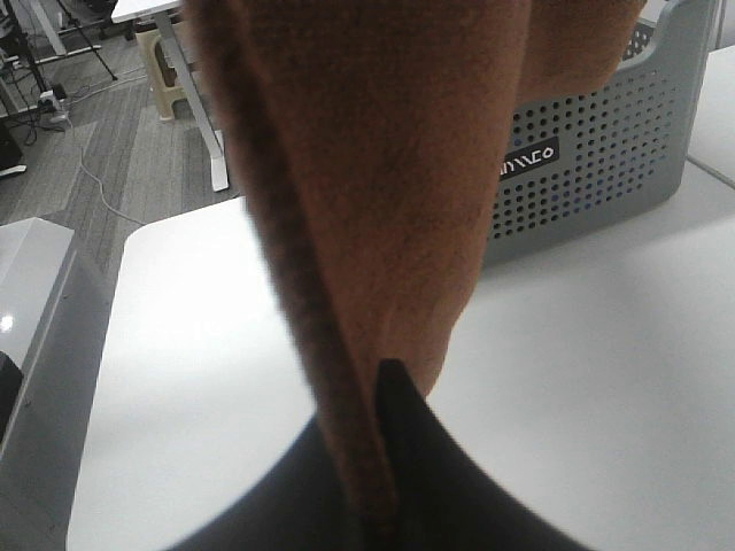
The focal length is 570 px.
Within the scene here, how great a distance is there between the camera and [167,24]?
80.82 inches

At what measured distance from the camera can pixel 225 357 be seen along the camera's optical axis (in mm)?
497

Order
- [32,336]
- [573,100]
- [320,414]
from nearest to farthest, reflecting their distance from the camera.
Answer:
[320,414]
[573,100]
[32,336]

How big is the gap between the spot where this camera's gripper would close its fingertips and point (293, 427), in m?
0.32

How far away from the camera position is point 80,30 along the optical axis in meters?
3.99

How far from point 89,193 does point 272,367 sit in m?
2.17

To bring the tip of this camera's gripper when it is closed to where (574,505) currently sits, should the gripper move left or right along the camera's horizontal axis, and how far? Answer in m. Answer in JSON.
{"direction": "right", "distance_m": 0.121}

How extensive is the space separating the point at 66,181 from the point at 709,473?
104.29 inches

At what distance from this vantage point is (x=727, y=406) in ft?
1.21

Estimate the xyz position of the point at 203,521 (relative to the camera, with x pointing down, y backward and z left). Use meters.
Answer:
(0.175, -0.380, 0.107)

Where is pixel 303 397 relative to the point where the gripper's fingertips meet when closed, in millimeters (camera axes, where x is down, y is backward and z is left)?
(78, -323, 50)

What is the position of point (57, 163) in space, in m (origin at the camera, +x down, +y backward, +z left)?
(-0.424, -2.664, 1.422)

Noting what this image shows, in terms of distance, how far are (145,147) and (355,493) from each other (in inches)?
108.63

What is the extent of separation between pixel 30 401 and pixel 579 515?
2.910 feet

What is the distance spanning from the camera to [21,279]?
1094 mm

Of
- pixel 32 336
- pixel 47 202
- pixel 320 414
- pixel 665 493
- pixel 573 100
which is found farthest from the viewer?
pixel 47 202

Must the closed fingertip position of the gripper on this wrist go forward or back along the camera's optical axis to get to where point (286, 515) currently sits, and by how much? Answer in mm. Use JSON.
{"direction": "back", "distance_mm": 54}

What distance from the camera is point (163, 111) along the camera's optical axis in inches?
109.30

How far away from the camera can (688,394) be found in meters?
0.38

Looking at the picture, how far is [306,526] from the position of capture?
0.06 metres

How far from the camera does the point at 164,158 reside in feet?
8.07

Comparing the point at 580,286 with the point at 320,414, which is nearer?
the point at 320,414

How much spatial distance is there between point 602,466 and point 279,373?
0.25 meters

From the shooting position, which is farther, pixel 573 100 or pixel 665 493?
pixel 573 100

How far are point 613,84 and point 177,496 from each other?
0.43m

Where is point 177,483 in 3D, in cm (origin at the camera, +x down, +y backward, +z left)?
(16.0, -40.7, 13.4)

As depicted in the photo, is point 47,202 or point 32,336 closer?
point 32,336
